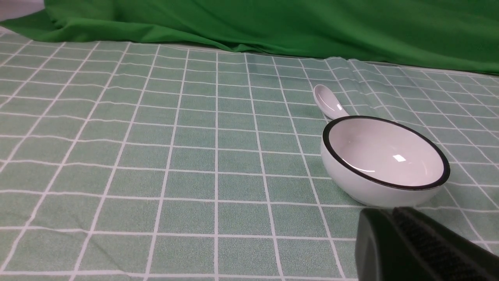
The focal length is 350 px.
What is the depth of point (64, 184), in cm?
31.0
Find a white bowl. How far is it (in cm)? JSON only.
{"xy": [384, 160], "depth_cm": 35.6}
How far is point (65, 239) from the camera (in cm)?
26.6
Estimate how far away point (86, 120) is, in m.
0.39
